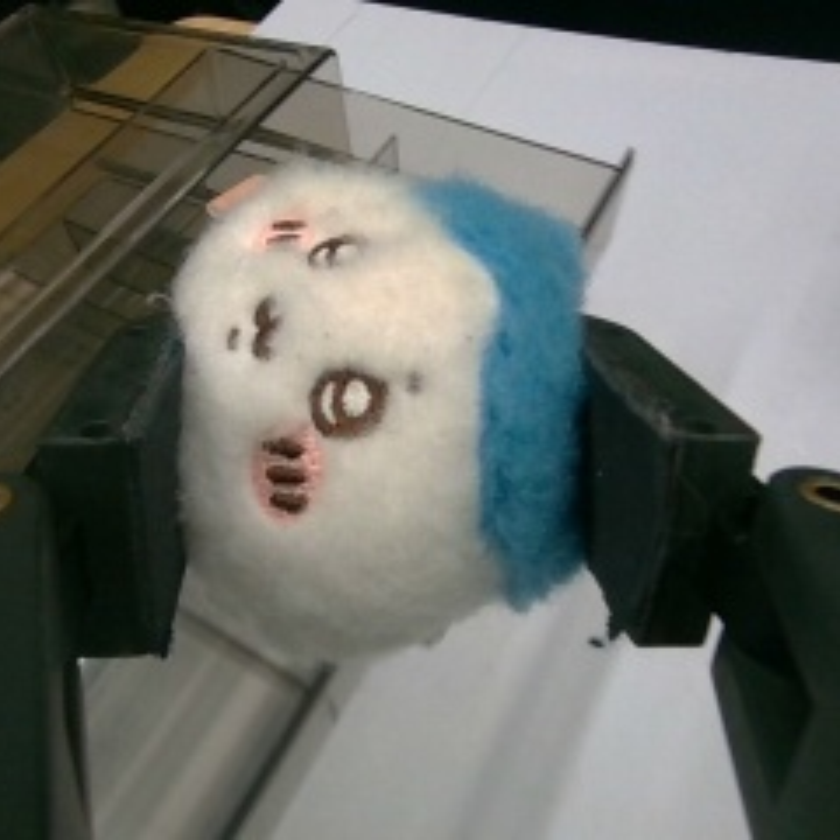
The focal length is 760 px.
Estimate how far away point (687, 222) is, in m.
0.298
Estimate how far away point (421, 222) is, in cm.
9.8
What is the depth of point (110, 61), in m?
0.262
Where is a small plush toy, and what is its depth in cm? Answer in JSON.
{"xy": [376, 288], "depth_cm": 9.4}
